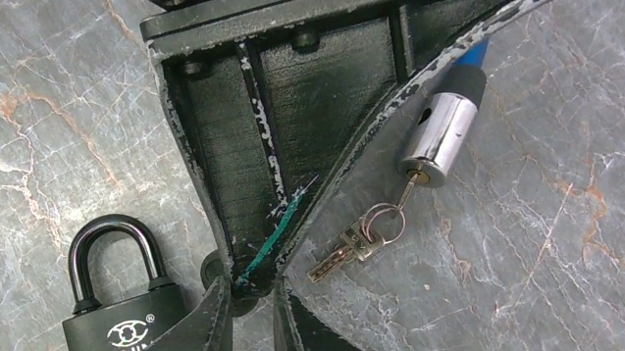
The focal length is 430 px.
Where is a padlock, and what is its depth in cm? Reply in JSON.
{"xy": [112, 330], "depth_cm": 17.5}
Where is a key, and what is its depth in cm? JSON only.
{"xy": [357, 249], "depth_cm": 20.8}
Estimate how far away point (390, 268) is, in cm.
21.2
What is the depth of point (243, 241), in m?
0.132
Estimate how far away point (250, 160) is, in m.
0.119
